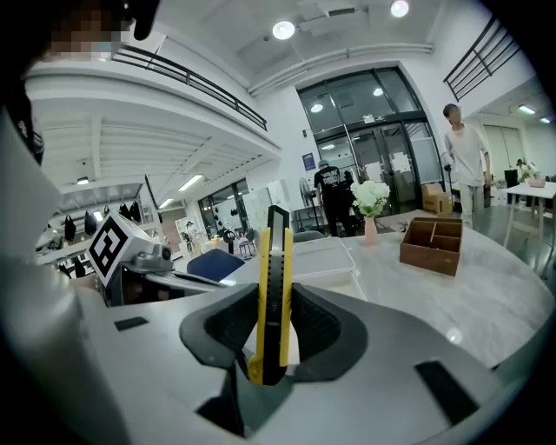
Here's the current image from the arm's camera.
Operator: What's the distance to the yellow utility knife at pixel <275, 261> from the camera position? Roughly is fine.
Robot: 11 centimetres
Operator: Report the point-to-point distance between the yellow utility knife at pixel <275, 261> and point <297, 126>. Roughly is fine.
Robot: 418 centimetres
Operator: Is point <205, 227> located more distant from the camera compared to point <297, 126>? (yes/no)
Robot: yes
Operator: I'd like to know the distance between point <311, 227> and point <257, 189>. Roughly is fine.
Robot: 210 centimetres
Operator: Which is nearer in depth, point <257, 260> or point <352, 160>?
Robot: point <257, 260>
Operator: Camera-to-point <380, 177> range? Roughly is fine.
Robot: 291 centimetres
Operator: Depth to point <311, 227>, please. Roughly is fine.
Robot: 322 centimetres
